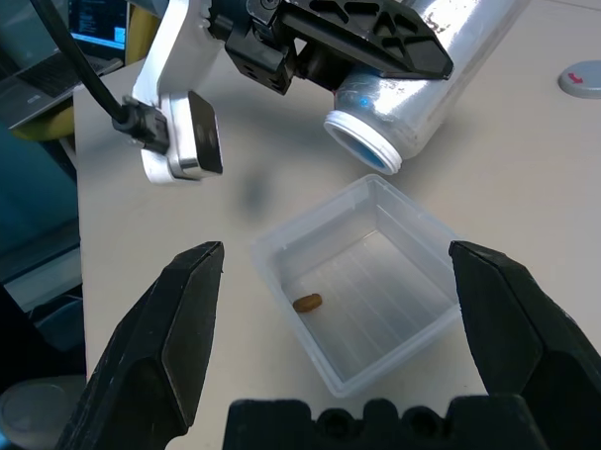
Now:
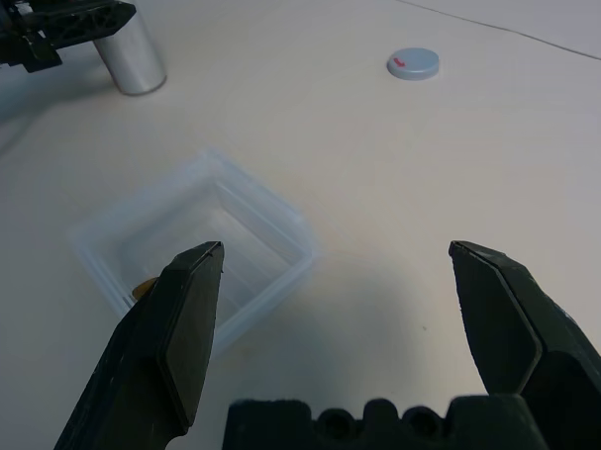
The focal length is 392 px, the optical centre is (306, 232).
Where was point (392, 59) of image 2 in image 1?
[566, 75]
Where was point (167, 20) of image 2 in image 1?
hidden
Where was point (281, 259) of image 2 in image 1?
[442, 292]
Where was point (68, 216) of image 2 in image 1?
[235, 225]
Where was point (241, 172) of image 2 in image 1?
[396, 195]
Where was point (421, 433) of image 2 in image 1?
on the gripper
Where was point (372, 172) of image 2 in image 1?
[544, 205]
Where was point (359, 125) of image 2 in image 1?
[527, 150]
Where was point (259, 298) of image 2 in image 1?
[421, 331]
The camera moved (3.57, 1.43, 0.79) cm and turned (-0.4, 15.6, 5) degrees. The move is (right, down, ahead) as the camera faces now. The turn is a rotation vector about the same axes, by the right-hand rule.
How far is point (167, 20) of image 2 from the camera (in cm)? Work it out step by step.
Same point in image 1: hidden, so can't triangulate
Estimated depth ≈ 59.2 cm
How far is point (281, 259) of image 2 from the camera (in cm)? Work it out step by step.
Same point in image 1: (442, 292)
Lens distortion: small
With the camera's turn undone = (442, 292) rotated by (0.4, -15.6, -5) degrees = (335, 279)
Disparity in x = 335 - 281 = 54 px
Pixels from centre = 335 - 306 = 29 px
Depth = (focal length * move right - pixels from centre * move ahead) / disparity = (392 * 3.57 - 29 * 0.79) / 54 = (1399.44 - 22.91) / 54 = 1376.53 / 54 = 25.5 cm
